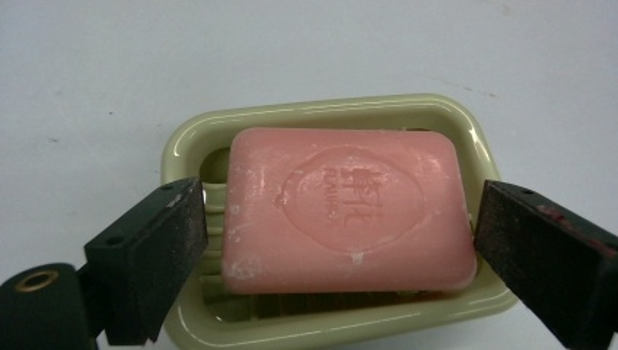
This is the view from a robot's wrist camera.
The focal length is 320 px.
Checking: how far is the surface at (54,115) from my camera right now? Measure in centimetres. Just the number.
14.7
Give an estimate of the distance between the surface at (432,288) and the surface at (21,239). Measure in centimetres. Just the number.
15.6
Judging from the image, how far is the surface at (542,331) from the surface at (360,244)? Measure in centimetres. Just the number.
9.8
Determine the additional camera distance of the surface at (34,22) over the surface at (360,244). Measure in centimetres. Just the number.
7.6
